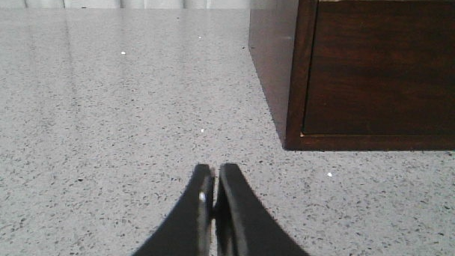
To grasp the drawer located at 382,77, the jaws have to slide right.
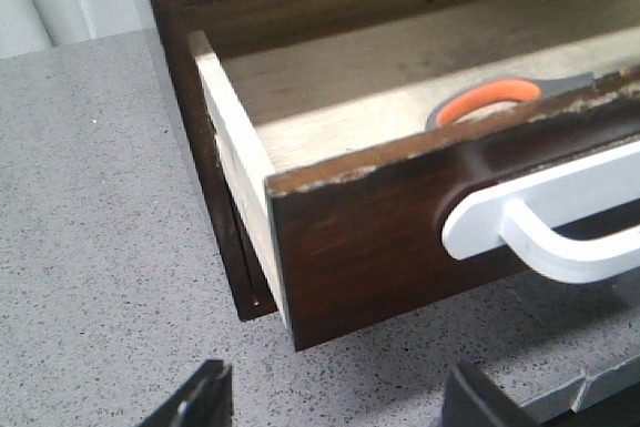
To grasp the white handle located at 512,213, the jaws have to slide right.
